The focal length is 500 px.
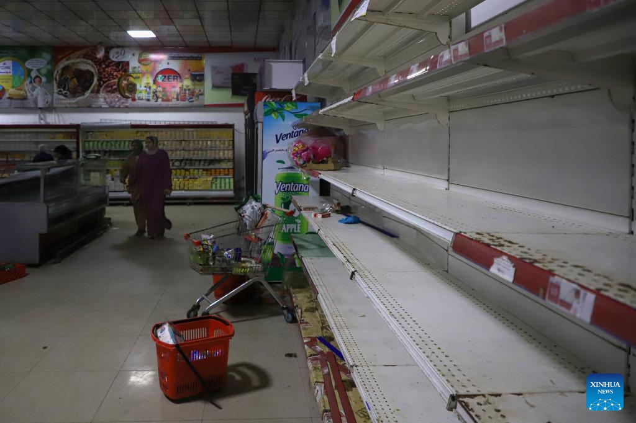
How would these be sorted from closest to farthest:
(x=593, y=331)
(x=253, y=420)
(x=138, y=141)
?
(x=593, y=331) < (x=253, y=420) < (x=138, y=141)

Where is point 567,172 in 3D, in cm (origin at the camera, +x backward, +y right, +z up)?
(-147, 73, 12)

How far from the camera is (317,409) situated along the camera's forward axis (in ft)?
9.39

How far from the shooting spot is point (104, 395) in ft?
9.79

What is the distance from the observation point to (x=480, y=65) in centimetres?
113

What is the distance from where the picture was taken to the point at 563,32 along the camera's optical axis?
97 centimetres

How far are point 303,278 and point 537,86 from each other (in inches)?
140

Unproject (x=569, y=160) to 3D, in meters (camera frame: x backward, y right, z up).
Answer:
(-1.46, 0.73, 0.15)

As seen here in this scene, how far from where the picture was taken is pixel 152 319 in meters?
4.34

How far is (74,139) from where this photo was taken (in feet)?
39.7

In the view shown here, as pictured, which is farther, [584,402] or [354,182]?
[354,182]

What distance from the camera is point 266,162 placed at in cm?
548

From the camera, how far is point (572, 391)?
1.21 meters

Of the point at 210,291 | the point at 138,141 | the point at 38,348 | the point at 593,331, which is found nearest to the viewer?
the point at 593,331

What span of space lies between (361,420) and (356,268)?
0.64m

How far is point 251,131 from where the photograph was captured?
23.3 ft

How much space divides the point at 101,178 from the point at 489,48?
8237 millimetres

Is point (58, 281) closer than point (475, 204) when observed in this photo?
No

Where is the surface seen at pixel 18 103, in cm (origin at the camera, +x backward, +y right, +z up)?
(-1259, -752, 271)

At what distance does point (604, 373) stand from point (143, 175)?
7501 mm

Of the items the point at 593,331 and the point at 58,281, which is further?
the point at 58,281

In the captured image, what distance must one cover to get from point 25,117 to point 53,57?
5.48 ft

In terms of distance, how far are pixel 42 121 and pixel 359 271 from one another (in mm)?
12926
